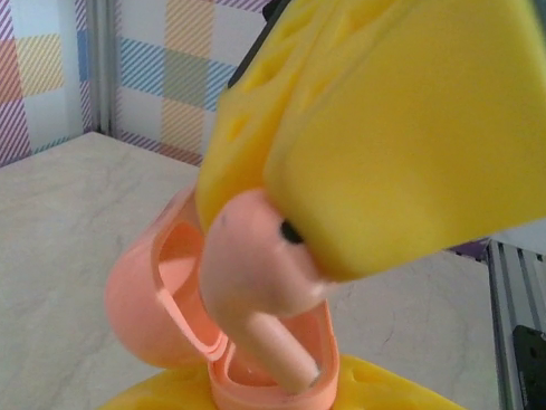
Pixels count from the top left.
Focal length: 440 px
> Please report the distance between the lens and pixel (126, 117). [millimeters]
858 millimeters
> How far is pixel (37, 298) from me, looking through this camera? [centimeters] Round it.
44 centimeters
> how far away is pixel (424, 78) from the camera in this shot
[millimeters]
44 millimeters
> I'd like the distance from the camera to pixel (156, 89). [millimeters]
811 millimeters
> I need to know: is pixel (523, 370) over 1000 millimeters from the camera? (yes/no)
no
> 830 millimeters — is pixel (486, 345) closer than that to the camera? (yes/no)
yes
